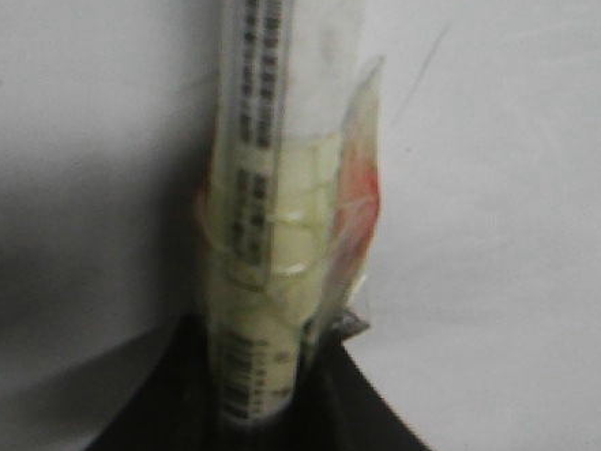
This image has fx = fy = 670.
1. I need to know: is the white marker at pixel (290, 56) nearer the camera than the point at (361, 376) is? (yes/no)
Yes.
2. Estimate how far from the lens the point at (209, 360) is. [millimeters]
Approximately 96 millimeters.
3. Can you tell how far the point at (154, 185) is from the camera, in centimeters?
9.8 centimeters.
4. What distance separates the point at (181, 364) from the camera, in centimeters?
Looks like 9.5 centimeters.
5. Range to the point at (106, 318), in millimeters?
Approximately 112 millimeters.
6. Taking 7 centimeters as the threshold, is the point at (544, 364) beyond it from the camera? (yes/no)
Yes.
